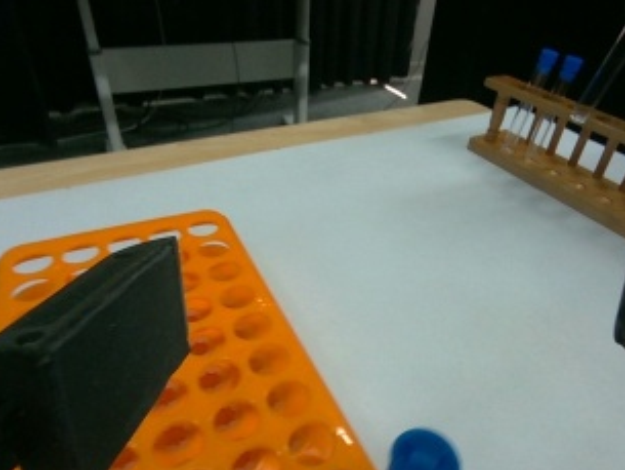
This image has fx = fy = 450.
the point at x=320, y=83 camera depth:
2485 millimetres.
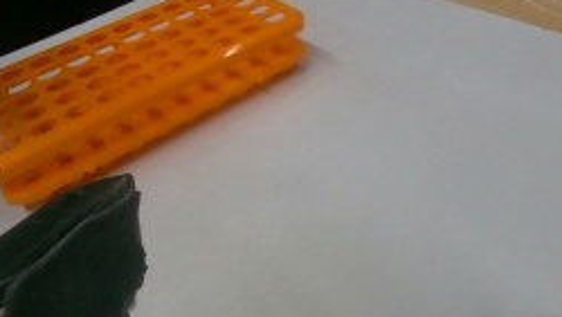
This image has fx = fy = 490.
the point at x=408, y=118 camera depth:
336 millimetres.
